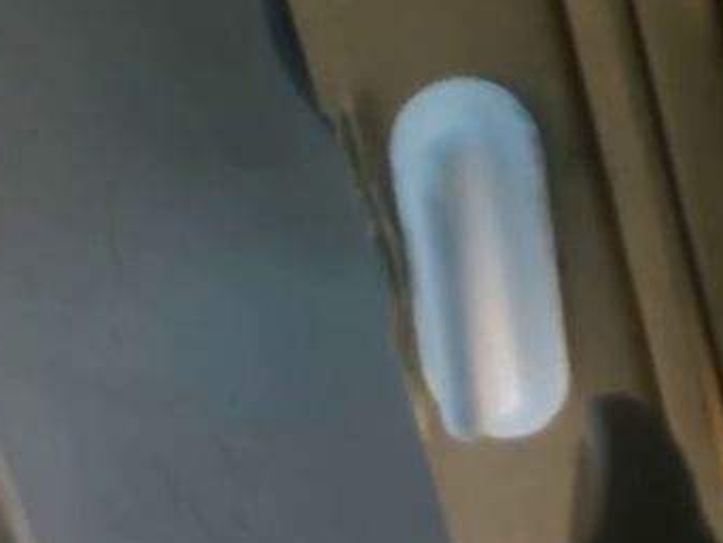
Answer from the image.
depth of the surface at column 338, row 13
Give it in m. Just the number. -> 0.129
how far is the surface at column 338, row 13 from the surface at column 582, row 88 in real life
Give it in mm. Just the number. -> 26
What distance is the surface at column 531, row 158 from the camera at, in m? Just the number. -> 0.125
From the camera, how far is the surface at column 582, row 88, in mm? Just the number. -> 123
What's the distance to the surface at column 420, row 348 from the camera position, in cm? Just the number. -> 13.7
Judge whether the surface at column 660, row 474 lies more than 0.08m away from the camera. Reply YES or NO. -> YES
